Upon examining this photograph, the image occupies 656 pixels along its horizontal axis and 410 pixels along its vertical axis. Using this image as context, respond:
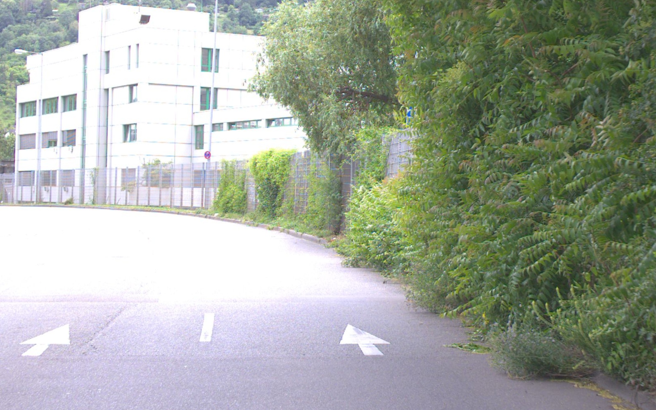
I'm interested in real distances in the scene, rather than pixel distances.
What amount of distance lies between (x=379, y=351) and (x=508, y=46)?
3.20m

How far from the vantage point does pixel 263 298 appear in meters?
20.1

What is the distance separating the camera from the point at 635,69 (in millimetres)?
10471

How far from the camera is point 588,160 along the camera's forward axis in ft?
38.8

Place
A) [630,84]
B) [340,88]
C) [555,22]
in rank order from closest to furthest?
1. [630,84]
2. [555,22]
3. [340,88]

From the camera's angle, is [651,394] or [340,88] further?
[340,88]

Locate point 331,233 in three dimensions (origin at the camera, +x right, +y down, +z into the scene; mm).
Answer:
(115, 845, 42388)

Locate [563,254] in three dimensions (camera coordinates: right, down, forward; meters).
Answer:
(1.82, 0.38, 10.93)

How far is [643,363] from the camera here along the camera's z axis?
10005 mm

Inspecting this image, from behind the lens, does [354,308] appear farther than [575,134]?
Yes

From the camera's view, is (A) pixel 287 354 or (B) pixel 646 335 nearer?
(B) pixel 646 335

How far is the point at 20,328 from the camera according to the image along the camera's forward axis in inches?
615

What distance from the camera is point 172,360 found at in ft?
42.8

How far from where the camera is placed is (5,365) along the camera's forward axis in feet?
40.7

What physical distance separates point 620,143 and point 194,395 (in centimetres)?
360

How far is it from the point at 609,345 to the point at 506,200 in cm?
259

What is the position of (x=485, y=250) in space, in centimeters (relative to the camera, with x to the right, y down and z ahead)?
(143, 41, 1283)

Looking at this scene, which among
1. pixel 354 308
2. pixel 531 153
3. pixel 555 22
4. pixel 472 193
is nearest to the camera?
pixel 531 153

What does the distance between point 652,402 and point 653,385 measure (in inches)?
7.4

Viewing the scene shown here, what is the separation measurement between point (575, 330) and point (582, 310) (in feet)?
2.28

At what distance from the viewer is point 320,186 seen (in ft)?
150

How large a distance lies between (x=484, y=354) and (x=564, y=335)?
137cm

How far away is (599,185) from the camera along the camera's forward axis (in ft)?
31.5
